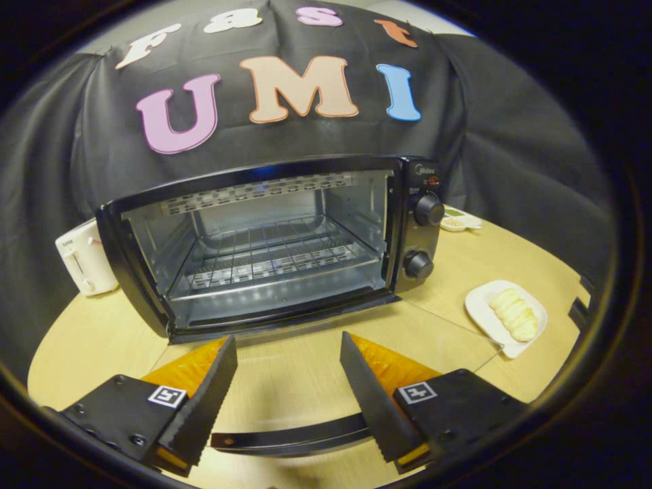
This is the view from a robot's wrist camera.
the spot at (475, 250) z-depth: 419 mm
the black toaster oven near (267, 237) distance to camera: 379 mm
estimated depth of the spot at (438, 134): 717 mm
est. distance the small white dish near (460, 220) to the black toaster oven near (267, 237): 522 mm
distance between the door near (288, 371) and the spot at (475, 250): 460 mm
